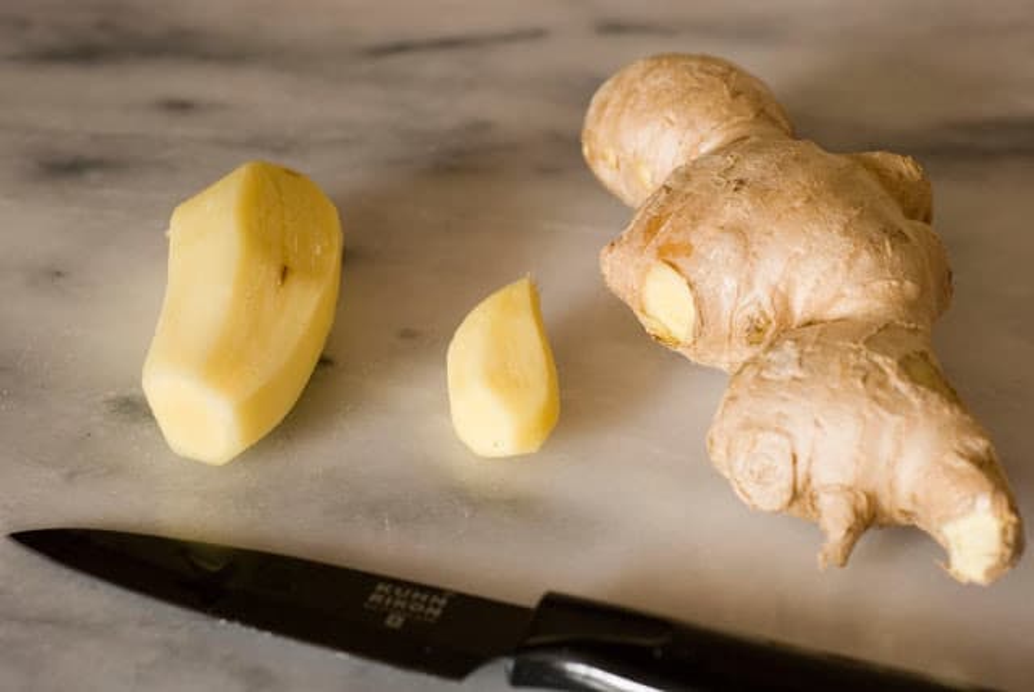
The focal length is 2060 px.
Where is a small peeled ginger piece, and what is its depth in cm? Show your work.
Position in the image: (241, 311)
Endpoints: (199, 459), (283, 168)
Apparent size = √((283 - 199)² + (459 - 168)²) = 303 px
Physical size ≈ 6.1 cm
Depth = focal length × physical size / apparent size = 2060 × 6.1 / 303 = 41.5 cm
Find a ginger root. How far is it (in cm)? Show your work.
Position in the image: (797, 308)
Endpoints: (632, 65), (981, 579)
Apparent size = √((981 - 632)² + (579 - 65)²) = 621 px
Physical size ≈ 12.2 cm
Depth = focal length × physical size / apparent size = 2060 × 12.2 / 621 = 40.5 cm
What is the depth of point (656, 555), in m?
0.397
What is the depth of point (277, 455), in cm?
41.6
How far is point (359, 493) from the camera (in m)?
0.409
